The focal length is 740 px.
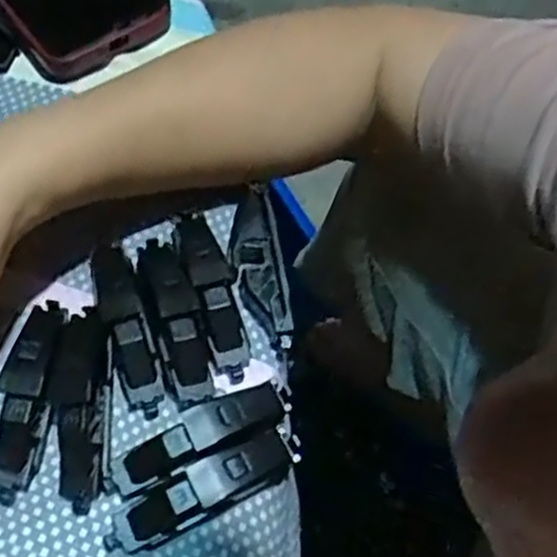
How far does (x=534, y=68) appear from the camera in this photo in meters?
0.302

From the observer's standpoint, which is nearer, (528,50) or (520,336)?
(528,50)

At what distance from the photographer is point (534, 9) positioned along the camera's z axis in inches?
79.58

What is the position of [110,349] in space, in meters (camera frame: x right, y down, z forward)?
(-0.070, 0.030, 0.306)

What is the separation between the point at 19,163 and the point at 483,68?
196mm

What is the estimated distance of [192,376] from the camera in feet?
1.006

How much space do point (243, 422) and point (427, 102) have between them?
15.8cm

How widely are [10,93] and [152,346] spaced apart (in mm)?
170

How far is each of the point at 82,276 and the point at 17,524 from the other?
0.108 m

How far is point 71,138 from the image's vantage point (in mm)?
293

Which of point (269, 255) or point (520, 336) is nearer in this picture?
point (269, 255)

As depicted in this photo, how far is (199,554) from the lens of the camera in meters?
0.286

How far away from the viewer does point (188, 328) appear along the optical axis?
30.6 cm

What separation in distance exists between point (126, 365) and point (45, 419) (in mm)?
39

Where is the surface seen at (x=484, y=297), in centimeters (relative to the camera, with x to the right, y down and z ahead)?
(12.5, 1.1, 45.3)

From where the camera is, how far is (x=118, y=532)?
0.282 m

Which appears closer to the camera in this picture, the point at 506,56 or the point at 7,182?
the point at 7,182

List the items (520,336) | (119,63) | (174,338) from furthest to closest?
(520,336)
(119,63)
(174,338)

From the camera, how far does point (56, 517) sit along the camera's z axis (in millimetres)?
290

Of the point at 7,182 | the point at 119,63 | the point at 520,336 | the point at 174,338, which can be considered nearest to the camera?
the point at 7,182

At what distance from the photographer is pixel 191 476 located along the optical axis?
0.280 metres

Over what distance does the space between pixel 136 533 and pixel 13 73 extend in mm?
246

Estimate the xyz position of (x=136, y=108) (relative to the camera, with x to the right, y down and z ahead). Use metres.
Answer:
(-0.062, -0.074, 0.318)
